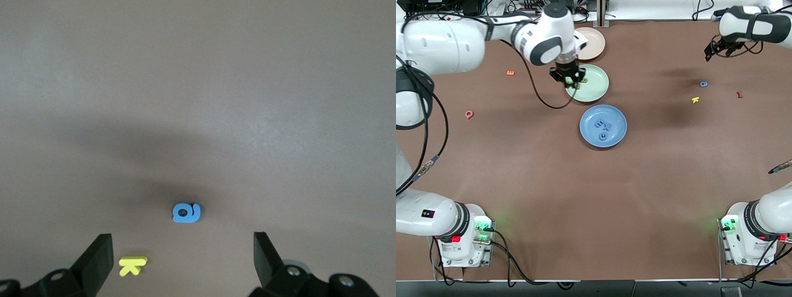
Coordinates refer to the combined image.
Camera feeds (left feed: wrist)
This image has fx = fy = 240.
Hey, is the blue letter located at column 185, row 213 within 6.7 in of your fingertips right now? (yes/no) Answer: yes
